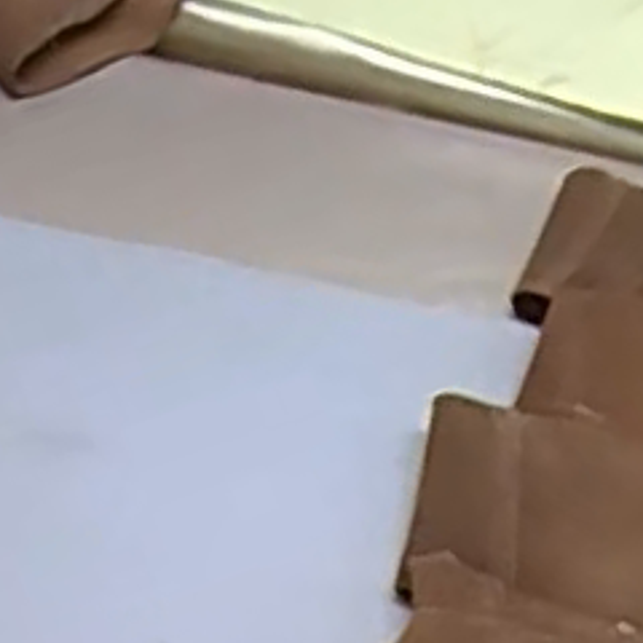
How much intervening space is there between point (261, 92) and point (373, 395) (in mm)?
163

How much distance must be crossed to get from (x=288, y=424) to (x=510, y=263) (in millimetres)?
111

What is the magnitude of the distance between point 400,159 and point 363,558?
18.5 cm

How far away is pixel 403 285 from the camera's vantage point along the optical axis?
22.82 inches

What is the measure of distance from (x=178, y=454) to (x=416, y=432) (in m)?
0.079

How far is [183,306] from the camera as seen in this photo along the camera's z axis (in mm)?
554

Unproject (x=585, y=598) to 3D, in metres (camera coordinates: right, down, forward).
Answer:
(0.077, 0.080, 0.471)

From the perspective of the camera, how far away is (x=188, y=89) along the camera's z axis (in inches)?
25.24

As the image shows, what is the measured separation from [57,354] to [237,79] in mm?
160

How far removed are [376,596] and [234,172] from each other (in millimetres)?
191

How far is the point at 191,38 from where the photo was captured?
2.155ft

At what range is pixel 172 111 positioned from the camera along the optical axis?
0.632 metres

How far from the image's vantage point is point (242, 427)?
52.1cm

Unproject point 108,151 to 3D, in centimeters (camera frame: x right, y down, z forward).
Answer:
(-8.3, -6.6, 61.4)

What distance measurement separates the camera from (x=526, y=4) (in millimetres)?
673

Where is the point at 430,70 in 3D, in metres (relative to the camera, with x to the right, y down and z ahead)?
(0.045, -0.103, 0.648)

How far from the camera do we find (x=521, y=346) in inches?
22.08

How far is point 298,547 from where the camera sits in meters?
0.496
